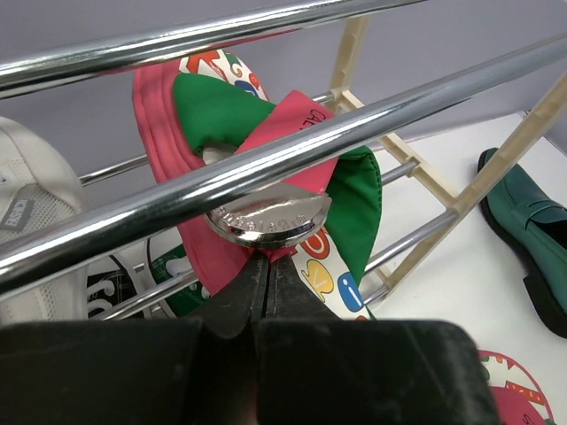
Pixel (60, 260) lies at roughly 66 millimetres from the camera.
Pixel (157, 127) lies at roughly 163 millimetres from the camera.
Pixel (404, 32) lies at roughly 431 millimetres from the camera.
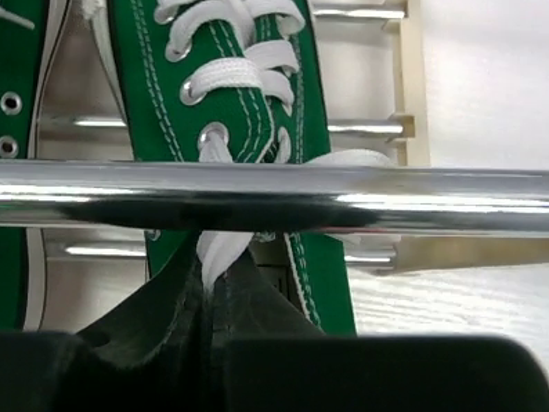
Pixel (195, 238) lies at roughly 126 millimetres from the camera.
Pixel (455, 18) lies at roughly 289 millimetres from the camera.
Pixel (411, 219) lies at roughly 102 millimetres from the camera.
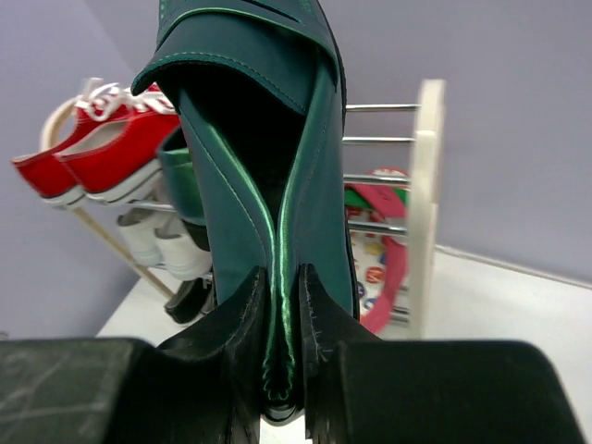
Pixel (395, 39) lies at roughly 428 millimetres from the camera.
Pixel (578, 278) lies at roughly 585 millimetres from the camera.
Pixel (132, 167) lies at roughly 400 millimetres from the camera.
